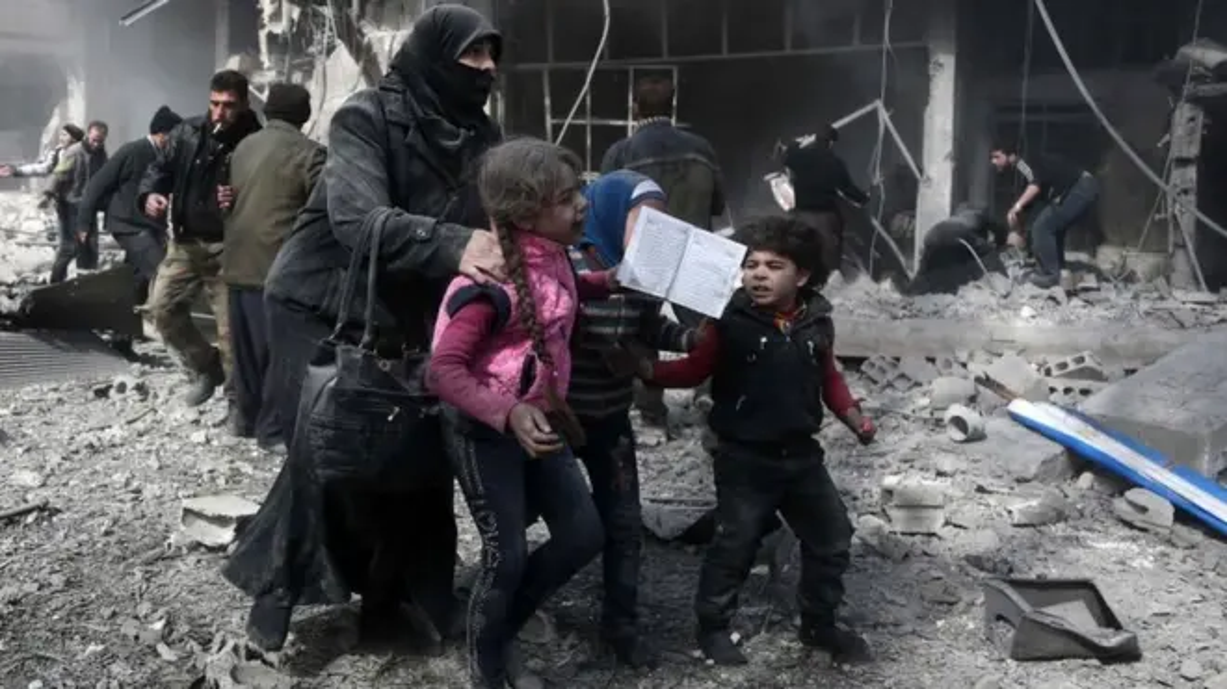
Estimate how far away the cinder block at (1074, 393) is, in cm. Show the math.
Endpoints: (1047, 381), (1107, 384)
Actual size ~ 33.1 cm
Size in the image = sqrt((1107 - 1047)**2 + (384 - 381)**2) = 60 px
Focal length ~ 1190 px
Depth = focal length * actual size / size in the image = 1190 * 33.1 / 60 = 656.5 cm
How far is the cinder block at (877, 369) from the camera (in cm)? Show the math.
Endpoints: (859, 370), (900, 370)
Actual size ~ 24.3 cm
Size in the image = 900 - 859 = 41 px
Depth = focal length * actual size / size in the image = 1190 * 24.3 / 41 = 705.3 cm
